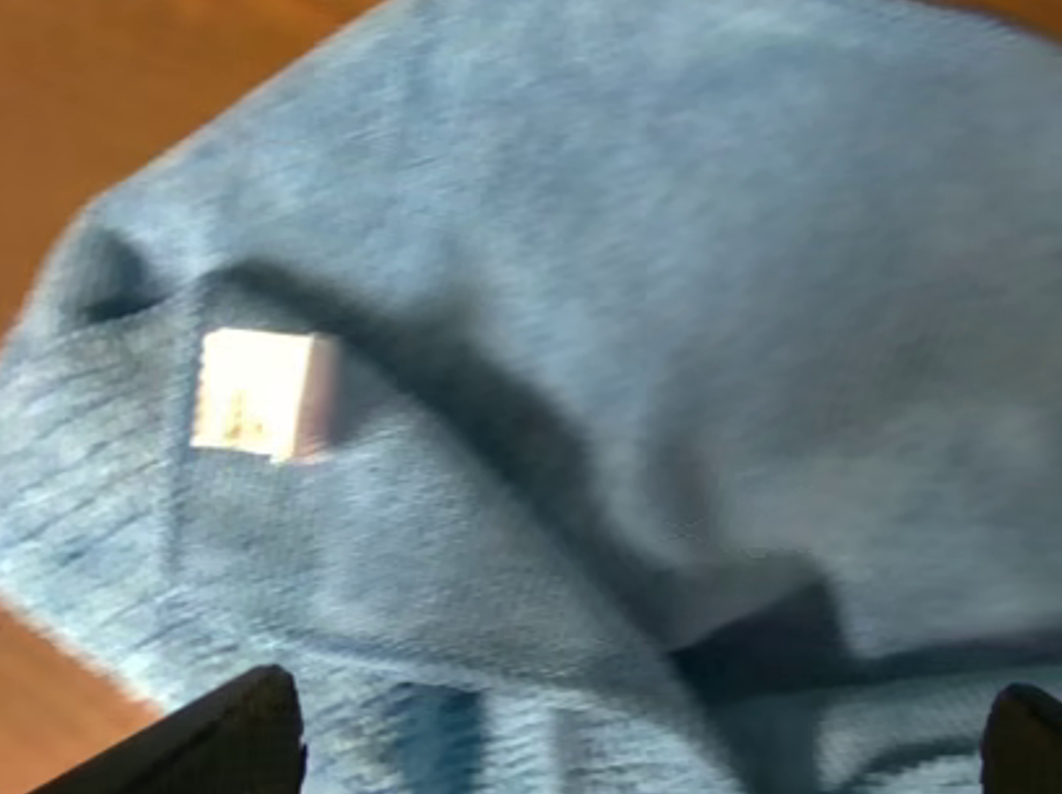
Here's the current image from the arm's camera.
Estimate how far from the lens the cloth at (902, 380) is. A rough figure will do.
Roughly 15 cm.
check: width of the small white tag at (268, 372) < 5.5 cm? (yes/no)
Yes
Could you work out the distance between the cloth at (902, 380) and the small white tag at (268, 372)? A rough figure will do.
approx 11 cm
